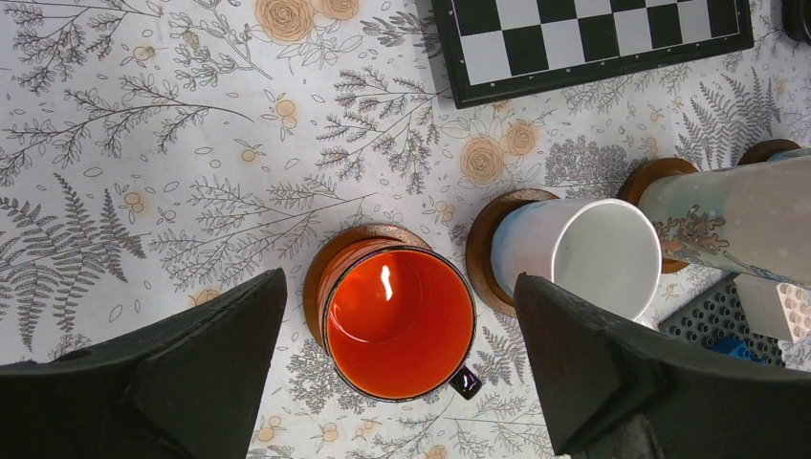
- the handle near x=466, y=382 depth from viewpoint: 25.6 centimeters
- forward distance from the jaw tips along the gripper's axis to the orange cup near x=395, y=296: 8.0 centimeters
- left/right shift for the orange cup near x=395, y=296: left: 0.7 centimeters
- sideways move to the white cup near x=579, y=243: right: 14.3 centimeters
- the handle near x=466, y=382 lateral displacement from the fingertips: right: 3.9 centimeters
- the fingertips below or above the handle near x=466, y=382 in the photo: above
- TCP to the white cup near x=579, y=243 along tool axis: 12.9 centimeters
